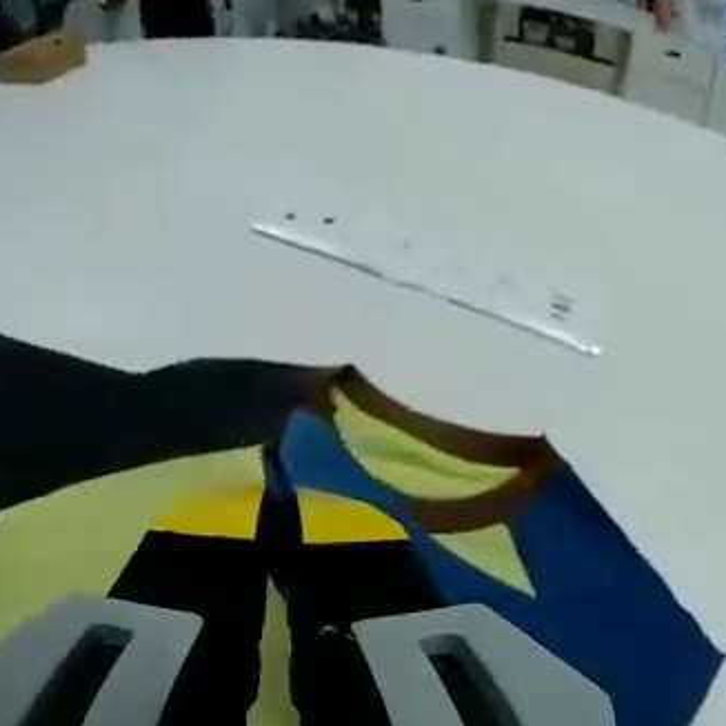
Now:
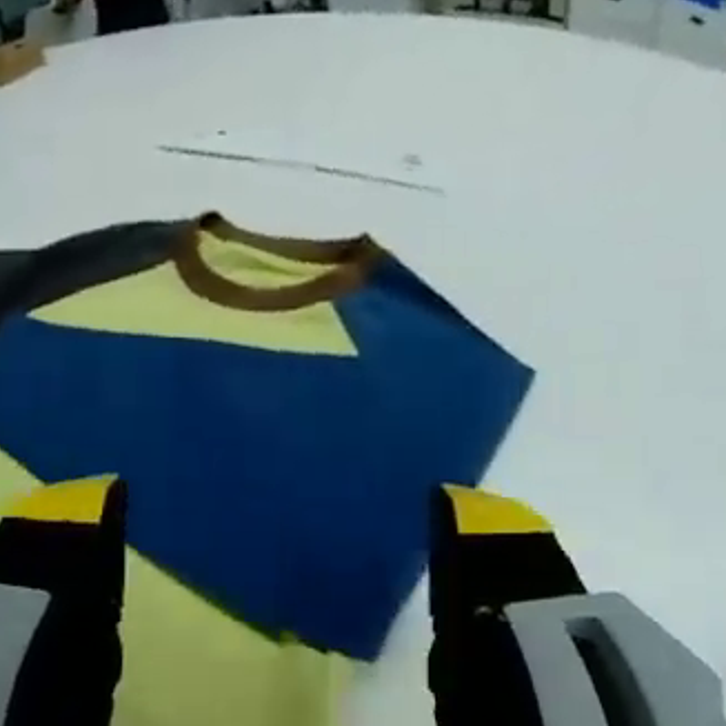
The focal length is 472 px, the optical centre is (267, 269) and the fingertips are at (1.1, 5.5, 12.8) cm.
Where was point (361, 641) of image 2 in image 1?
out of view
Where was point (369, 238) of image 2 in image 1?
[546, 440]
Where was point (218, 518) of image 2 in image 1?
out of view
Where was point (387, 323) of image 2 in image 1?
[563, 554]
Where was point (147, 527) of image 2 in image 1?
out of view
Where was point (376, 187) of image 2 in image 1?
[516, 337]
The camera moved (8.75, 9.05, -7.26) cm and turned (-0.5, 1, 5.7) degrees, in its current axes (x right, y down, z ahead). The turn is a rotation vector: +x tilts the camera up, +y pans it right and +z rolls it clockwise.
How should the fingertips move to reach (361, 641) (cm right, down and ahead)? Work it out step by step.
Same point in image 1: out of view, so can't triangulate
Depth by eye ≈ 12.8 cm
Right of the camera ≈ 3.4 cm
Down from the camera ≈ 13.4 cm
From the fingertips = (right, down, depth) - fingertips = (3.4, 13.4, 12.8) - (1.1, 5.5, 12.8) = (2.3, 7.9, 0.0) cm
Is that point where the fingertips would close? no
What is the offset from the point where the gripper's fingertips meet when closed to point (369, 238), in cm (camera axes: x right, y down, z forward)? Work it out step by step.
Same point in image 1: (546, 440)
Lens distortion: too large to triangulate
Depth by eye ≈ 28.4 cm
Right of the camera = (x - centre x) × depth / focal length = (369 - 267) × 28.4 / 472 = 6.1 cm
Down from the camera = (y - centre y) × depth / focal length = (238 - 269) × 28.4 / 472 = -1.9 cm
From the fingertips = (right, down, depth) - fingertips = (6.1, -1.9, 28.4) - (1.1, 5.5, 12.8) = (5.0, -7.4, 15.6) cm
Is that point where the fingertips would close? no
